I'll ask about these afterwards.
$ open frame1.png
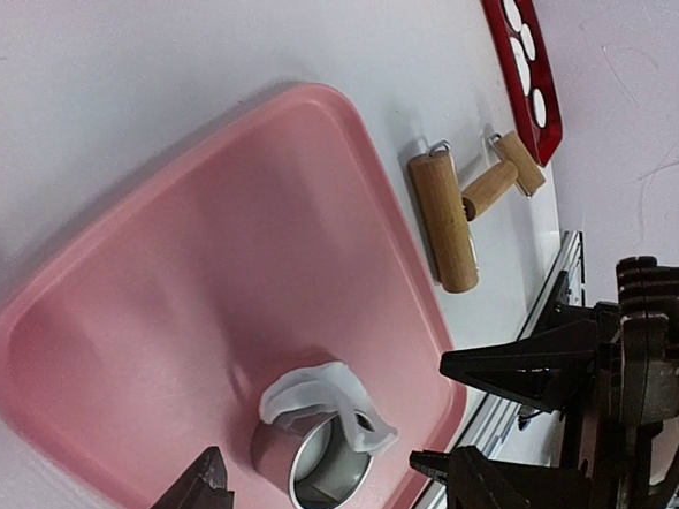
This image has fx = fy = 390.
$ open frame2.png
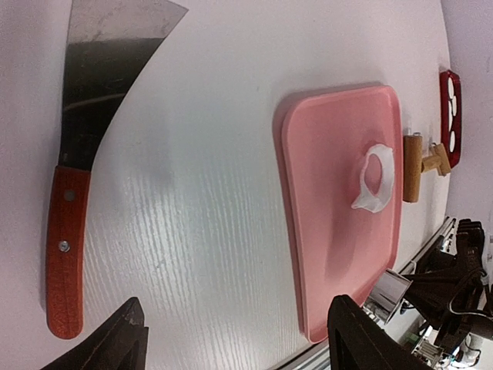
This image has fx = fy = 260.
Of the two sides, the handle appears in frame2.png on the left.
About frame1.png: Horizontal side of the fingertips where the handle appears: right
